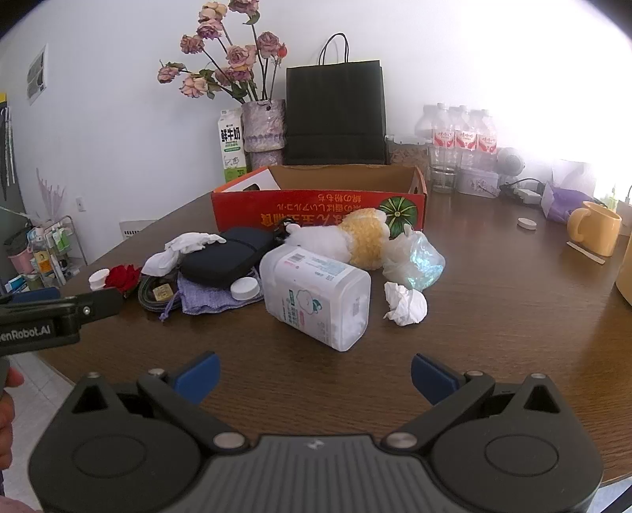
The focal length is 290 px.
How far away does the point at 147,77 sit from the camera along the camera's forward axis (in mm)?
784

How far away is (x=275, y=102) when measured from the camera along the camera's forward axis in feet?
2.188

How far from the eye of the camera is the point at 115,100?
861mm

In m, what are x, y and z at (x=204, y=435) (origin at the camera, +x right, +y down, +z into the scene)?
(-0.025, 0.034, 0.056)

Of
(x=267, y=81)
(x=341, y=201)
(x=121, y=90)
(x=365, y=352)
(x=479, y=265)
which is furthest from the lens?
(x=121, y=90)

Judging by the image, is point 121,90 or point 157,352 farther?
point 121,90

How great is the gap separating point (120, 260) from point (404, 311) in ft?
1.493

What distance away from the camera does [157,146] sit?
939 millimetres

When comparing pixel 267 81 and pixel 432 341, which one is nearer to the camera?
pixel 432 341

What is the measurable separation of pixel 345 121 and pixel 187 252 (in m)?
0.548

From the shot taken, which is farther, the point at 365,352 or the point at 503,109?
the point at 503,109

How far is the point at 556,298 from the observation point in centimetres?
26.2

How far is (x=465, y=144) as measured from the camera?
0.630 metres

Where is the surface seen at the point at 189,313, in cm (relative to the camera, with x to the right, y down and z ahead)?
(-12.4, 2.8, 26.8)

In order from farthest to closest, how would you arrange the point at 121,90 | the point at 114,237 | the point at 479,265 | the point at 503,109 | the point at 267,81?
the point at 114,237 → the point at 121,90 → the point at 267,81 → the point at 503,109 → the point at 479,265

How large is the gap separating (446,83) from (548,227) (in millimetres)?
466

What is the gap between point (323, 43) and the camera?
2.033 feet

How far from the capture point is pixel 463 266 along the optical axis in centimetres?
33.4

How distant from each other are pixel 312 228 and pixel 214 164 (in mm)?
783

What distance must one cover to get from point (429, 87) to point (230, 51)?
52.1 cm

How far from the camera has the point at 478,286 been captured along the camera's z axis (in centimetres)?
29.5

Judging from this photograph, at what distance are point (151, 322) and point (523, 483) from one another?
319 millimetres

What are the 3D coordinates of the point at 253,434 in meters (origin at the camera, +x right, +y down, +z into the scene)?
(-0.041, 0.097, 0.171)
